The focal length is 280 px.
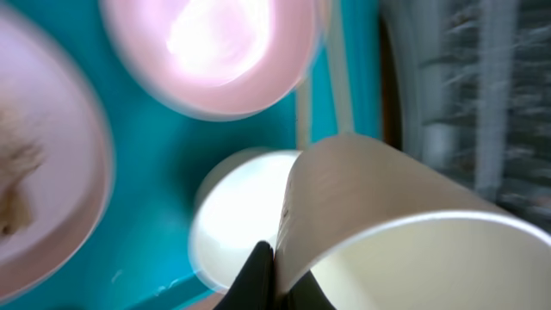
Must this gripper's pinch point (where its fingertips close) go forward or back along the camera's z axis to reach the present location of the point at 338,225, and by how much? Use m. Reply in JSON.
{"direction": "back", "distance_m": 0.025}

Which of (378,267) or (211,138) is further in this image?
(211,138)

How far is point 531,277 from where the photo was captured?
83 mm

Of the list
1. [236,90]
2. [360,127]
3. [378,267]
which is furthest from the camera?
[360,127]

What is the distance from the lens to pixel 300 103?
23.6 cm

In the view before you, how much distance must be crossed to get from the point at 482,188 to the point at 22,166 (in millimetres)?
335

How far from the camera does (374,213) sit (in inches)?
2.65

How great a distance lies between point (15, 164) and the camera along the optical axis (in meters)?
0.159

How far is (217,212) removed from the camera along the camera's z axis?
0.227 meters

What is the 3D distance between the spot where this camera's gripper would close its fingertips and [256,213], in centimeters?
15.1

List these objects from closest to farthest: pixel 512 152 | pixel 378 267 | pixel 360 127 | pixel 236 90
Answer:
1. pixel 378 267
2. pixel 236 90
3. pixel 512 152
4. pixel 360 127

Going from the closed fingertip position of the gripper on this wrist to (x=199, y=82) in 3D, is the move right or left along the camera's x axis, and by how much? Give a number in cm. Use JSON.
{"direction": "left", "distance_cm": 5.2}

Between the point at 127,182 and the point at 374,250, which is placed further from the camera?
the point at 127,182

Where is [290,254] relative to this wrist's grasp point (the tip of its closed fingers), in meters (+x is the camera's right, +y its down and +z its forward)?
(0.005, -0.008, -0.022)

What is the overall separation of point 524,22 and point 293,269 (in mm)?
214

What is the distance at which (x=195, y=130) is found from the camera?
205 millimetres

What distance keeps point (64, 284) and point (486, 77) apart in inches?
13.35

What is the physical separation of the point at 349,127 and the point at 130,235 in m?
0.208

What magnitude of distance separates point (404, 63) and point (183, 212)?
0.224 m

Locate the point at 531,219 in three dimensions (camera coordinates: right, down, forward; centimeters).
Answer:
(20.4, 5.0, 22.1)

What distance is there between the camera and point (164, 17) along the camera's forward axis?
0.169 metres

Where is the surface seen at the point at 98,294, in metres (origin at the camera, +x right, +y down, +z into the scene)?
(-0.138, 0.107, 0.214)

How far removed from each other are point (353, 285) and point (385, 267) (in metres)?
0.016

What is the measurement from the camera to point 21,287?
17.0 centimetres

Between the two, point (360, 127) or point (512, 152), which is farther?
point (360, 127)

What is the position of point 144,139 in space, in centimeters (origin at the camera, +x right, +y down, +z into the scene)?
(-9.1, -1.2, 19.2)

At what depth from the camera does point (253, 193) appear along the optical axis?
0.235 meters
